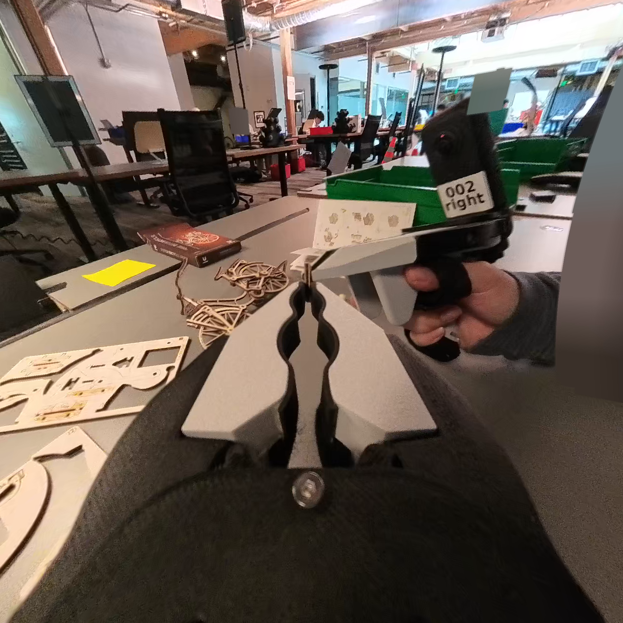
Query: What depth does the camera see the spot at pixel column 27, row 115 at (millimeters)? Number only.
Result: 4290
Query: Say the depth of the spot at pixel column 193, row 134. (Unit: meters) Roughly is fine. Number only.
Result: 1.78
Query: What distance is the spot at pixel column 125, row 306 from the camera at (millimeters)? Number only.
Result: 348
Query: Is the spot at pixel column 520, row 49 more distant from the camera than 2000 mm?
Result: Yes
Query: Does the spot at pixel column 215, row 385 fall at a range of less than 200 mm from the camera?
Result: Yes
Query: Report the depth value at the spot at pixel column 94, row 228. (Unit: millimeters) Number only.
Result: 3135
